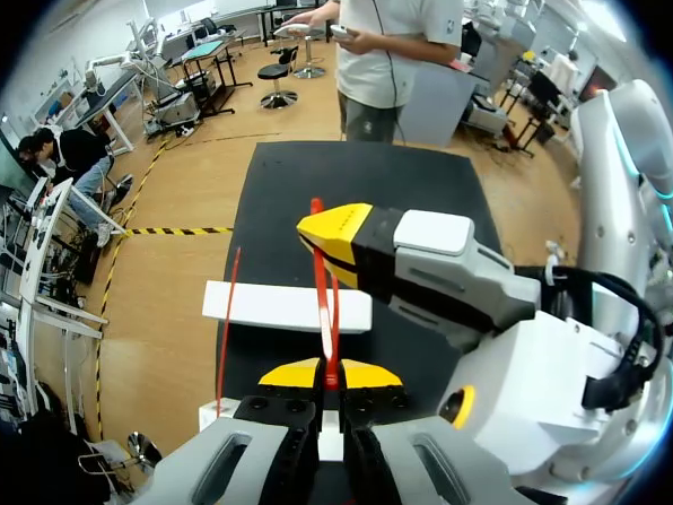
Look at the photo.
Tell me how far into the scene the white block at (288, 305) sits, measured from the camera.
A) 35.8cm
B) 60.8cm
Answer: A)
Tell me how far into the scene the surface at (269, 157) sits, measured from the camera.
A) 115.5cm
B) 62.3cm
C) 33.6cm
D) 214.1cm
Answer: B)
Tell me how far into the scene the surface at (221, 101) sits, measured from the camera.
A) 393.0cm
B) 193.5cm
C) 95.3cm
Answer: B)
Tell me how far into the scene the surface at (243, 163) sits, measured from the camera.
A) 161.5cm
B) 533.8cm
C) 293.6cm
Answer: A)
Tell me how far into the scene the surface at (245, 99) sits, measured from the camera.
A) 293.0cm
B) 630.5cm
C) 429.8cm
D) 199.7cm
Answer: D)
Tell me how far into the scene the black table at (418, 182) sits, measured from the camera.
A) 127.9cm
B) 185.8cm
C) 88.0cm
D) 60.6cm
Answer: D)
